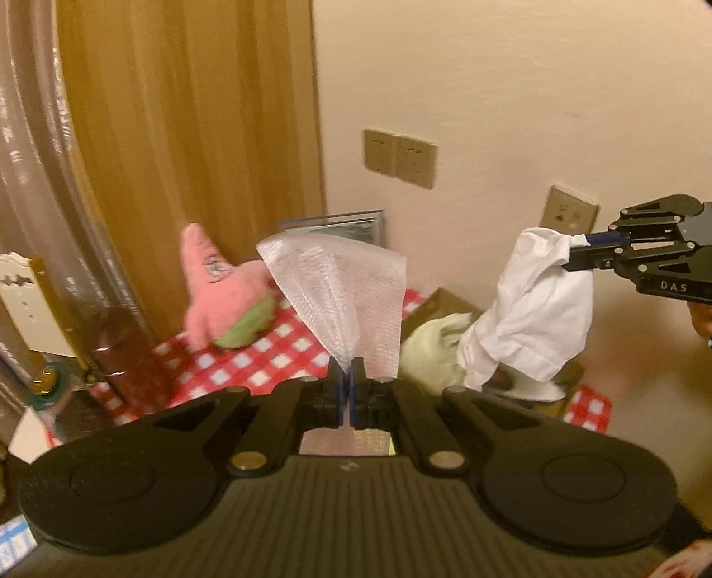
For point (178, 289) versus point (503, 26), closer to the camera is point (503, 26).
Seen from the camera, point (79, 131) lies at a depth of 14 in.
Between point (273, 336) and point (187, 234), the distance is 10 in.
